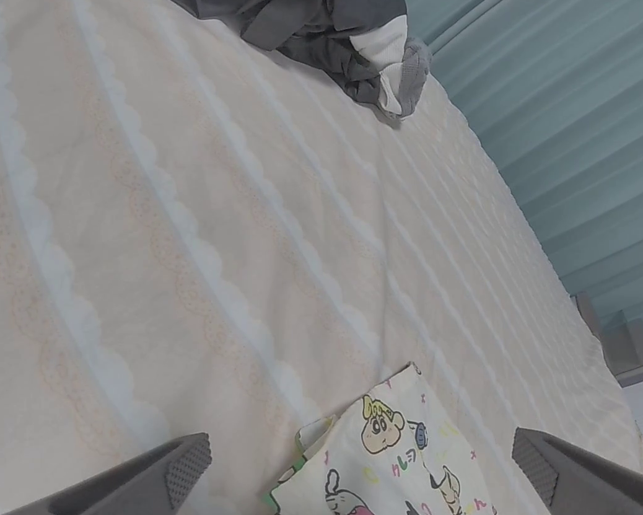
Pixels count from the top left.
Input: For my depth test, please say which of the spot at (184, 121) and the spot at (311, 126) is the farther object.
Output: The spot at (311, 126)
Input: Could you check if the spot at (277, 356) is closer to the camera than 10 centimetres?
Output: No
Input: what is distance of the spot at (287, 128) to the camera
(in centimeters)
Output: 30.4 centimetres
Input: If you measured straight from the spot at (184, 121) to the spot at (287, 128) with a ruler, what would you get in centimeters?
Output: 10.8 centimetres
